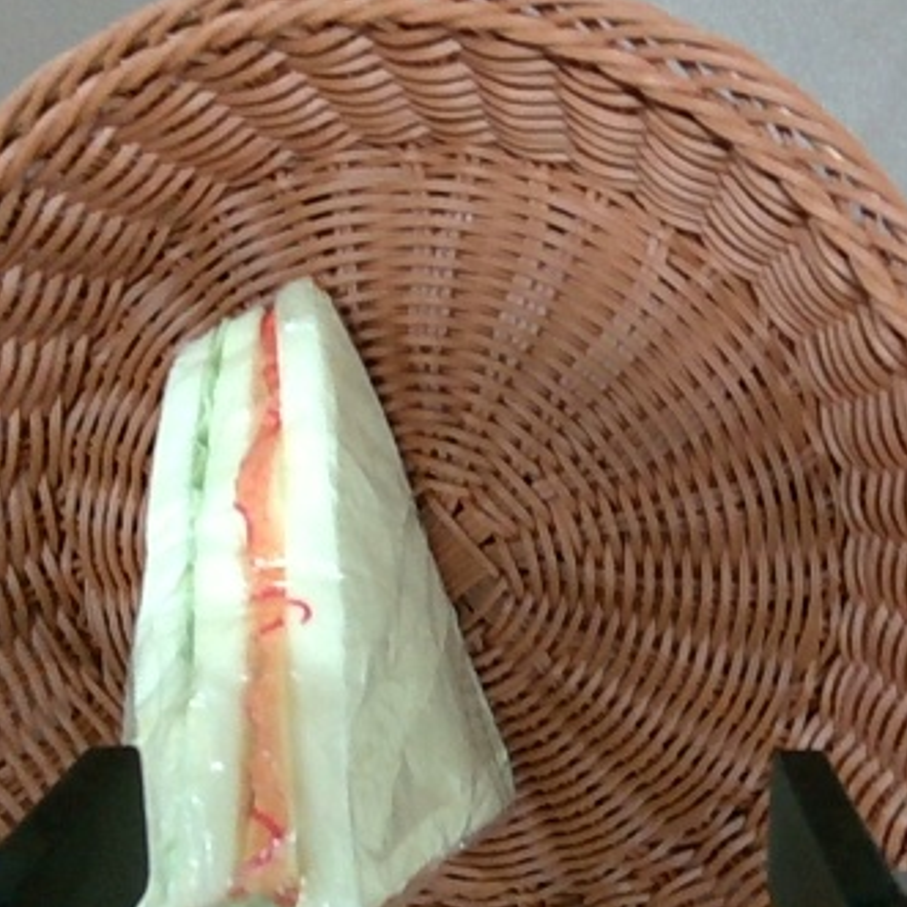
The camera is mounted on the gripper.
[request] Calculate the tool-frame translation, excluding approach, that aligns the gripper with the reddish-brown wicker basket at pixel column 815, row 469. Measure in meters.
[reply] right 0.083; up 0.022
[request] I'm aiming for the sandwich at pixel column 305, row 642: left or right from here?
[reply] left
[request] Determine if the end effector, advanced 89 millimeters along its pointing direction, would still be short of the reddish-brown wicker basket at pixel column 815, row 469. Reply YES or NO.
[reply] YES
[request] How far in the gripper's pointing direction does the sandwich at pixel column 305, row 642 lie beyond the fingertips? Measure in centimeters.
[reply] 4.9
